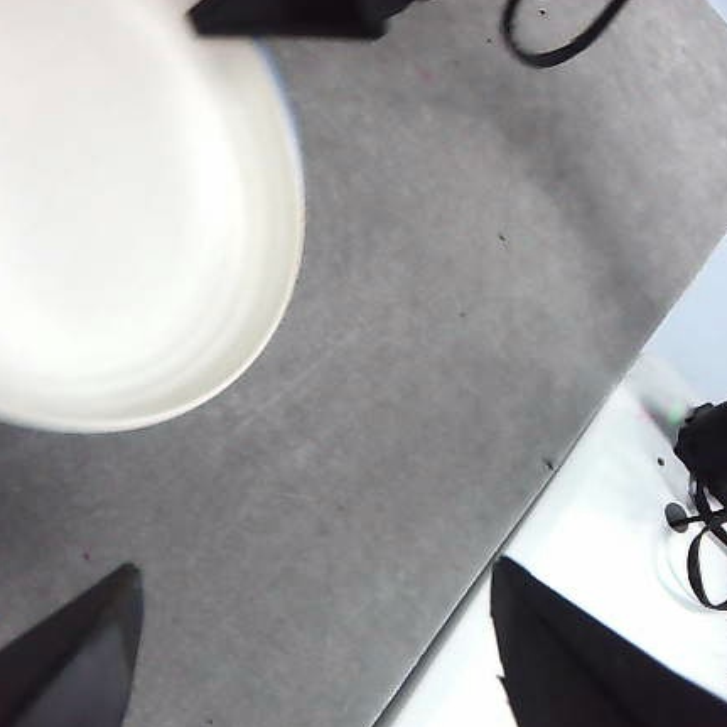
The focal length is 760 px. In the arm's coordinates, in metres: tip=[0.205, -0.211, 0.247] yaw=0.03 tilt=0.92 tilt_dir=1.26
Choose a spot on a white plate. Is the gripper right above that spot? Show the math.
White plate: pixel (22, 196)
Where the gripper would land: (99, 717)
Gap right in the image ≈ -0.065 m
Gap up in the image ≈ 0.174 m
Image right, in the arm's axes = (cos(yaw), sin(yaw)) = (cos(0.03), sin(0.03)) = (1.000, 0.030)
Image up, in the arm's axes = (-sin(yaw), cos(yaw)) = (-0.030, 1.000)
Move = gap right × image right + gap up × image up = -0.065 × (1.000, 0.030) + 0.174 × (-0.030, 1.000) = (-0.070, 0.172) m
Goal = tip + move = (0.205, -0.211) + (-0.070, 0.172) = (0.135, -0.039) m
Distance to move = √((-0.070)² + 0.172²) = 0.186 m
Lined up (within 0.02 m)? 0.186 ≥ 0.02, so no
